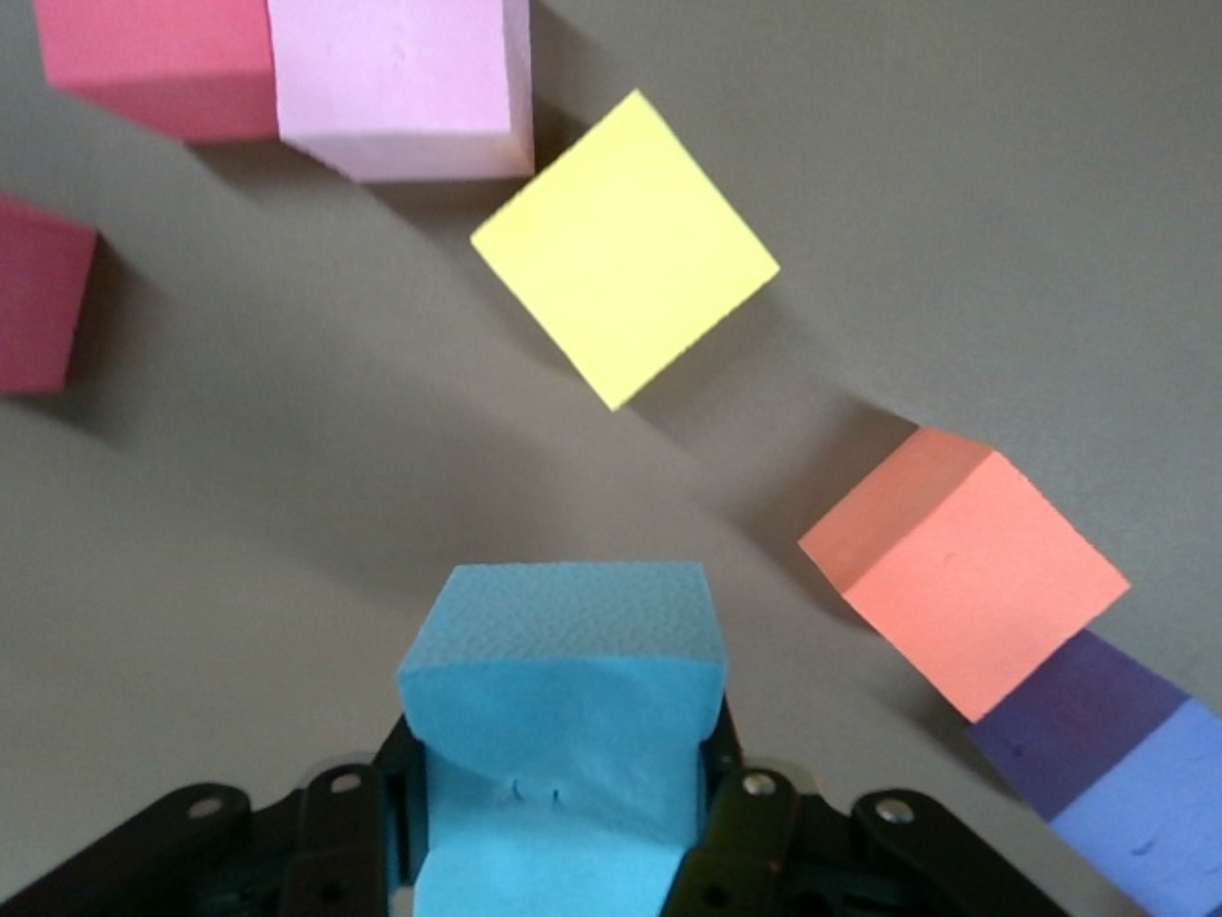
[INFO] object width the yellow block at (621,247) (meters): 0.058
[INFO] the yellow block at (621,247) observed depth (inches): 7.9
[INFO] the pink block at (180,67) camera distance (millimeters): 195
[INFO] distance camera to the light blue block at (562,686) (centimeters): 12.7
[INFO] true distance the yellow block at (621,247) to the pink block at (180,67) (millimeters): 126
